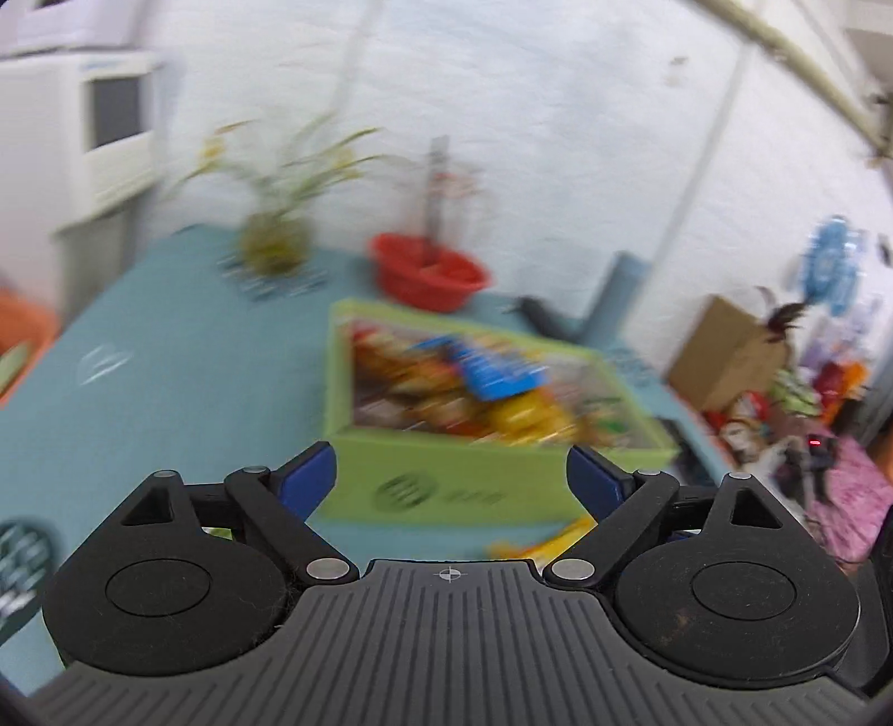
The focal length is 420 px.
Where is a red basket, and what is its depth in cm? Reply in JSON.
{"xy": [445, 286], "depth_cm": 55.2}
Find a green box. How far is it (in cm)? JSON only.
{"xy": [398, 477], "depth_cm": 25.0}
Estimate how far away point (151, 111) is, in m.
0.443
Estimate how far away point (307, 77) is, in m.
0.514
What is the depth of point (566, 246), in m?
0.754
